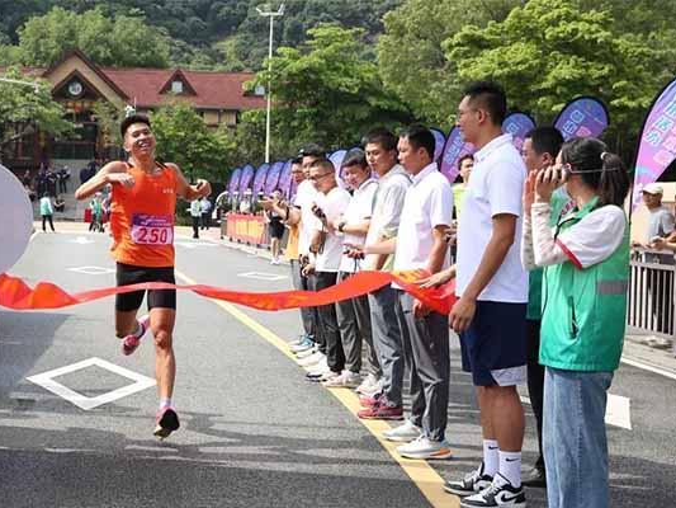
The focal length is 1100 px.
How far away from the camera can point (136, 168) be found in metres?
7.30

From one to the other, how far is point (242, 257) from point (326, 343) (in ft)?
66.5

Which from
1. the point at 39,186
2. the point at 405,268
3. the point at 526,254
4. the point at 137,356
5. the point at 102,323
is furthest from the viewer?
the point at 39,186

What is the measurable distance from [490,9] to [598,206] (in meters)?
50.0

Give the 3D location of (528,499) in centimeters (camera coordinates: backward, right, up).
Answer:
(-573, 99, -127)

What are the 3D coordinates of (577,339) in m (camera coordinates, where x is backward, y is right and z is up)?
(-4.50, 0.98, -0.35)

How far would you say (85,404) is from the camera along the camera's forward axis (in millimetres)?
8055

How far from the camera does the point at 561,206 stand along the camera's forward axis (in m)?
6.02

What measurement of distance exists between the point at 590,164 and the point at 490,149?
959mm

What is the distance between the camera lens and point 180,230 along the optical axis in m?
54.4

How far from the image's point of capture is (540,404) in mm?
6126

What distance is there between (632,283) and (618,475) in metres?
7.45

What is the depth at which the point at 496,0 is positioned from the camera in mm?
52343

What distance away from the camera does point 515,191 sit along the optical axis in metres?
5.32

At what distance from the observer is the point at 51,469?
6.09 metres

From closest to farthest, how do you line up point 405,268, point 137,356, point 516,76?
point 405,268 → point 137,356 → point 516,76

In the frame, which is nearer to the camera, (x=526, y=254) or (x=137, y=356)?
(x=526, y=254)

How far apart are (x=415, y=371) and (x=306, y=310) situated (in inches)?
173

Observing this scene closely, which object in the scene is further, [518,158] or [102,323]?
[102,323]

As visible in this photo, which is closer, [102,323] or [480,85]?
[480,85]

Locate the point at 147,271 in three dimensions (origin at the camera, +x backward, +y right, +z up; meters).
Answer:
(-7.23, -1.25, -0.11)

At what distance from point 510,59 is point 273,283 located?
23600mm

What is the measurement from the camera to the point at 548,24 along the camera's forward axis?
42.3 meters
